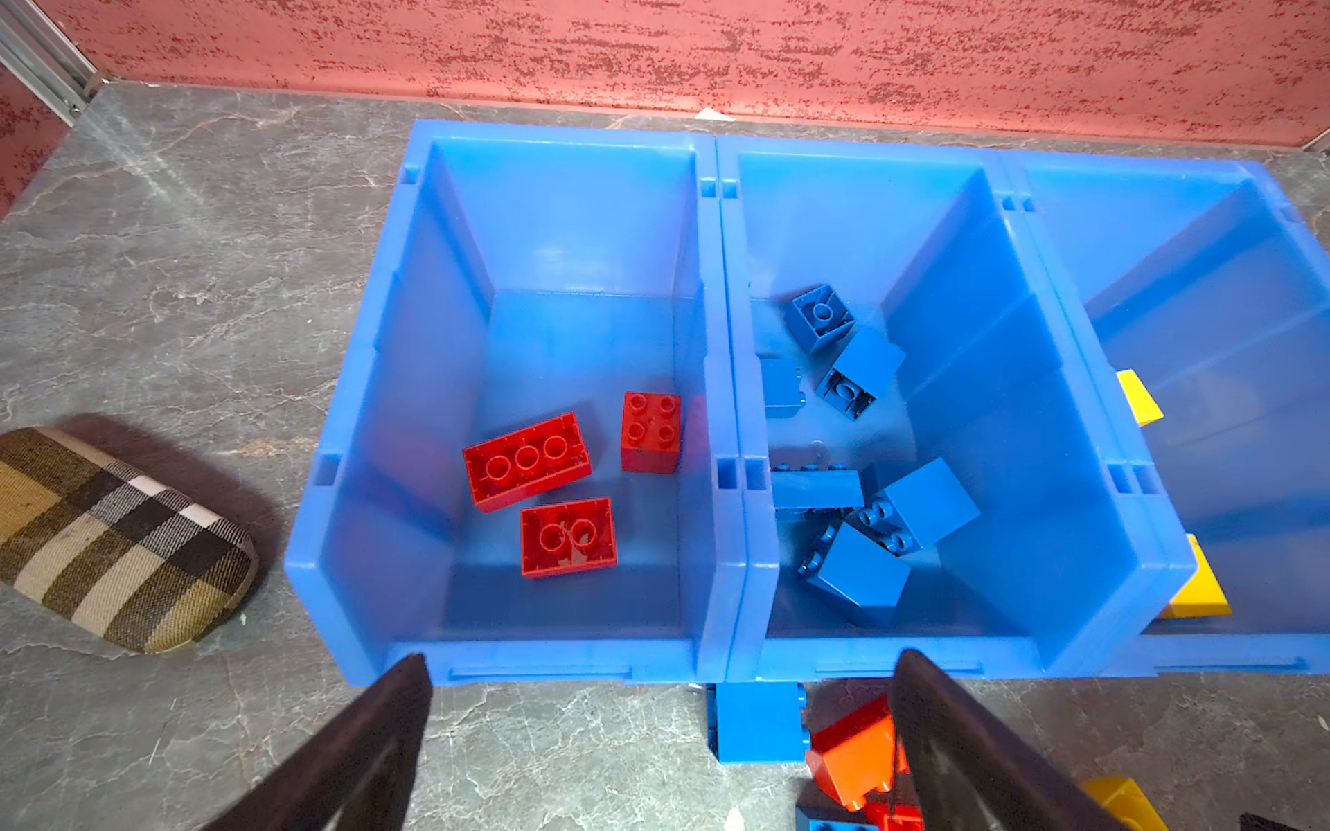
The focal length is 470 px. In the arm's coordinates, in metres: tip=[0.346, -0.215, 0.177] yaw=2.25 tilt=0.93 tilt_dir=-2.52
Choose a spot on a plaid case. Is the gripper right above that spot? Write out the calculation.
Plaid case: at (118, 552)
Where the gripper would land: (641, 664)
Gap right in the picture ≈ -0.244 m
Gap up in the picture ≈ 0.044 m
Picture right, in the arm's axes = (cos(yaw), sin(yaw)) = (cos(2.25), sin(2.25)) = (-0.628, 0.778)
Picture up, in the arm's axes = (-sin(yaw), cos(yaw)) = (-0.778, -0.628)
Move = gap right · picture right + gap up · picture up = -0.244 · (-0.628, 0.778) + 0.044 · (-0.778, -0.628) = (0.119, -0.217) m
New position = tip + move = (0.346, -0.215) + (0.119, -0.217) = (0.465, -0.432) m
Distance to move = √(0.119² + (-0.217)²) = 0.247 m
Lined up (within 0.02 m)? 0.247 ≥ 0.02, so no
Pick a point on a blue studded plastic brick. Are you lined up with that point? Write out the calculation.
Blue studded plastic brick: at (819, 321)
Where the gripper would land: (641, 664)
Gap right in the picture ≈ 0.115 m
Gap up in the picture ≈ 0.187 m
Picture right, in the arm's axes = (cos(yaw), sin(yaw)) = (cos(2.25), sin(2.25)) = (-0.628, 0.778)
Picture up, in the arm's axes = (-sin(yaw), cos(yaw)) = (-0.778, -0.628)
Move = gap right · picture right + gap up · picture up = 0.115 · (-0.628, 0.778) + 0.187 · (-0.778, -0.628) = (-0.218, -0.028) m
New position = tip + move = (0.346, -0.215) + (-0.218, -0.028) = (0.128, -0.243) m
Distance to move = √((-0.218)² + (-0.028)²) = 0.220 m
Lined up (within 0.02 m)? 0.220 ≥ 0.02, so no
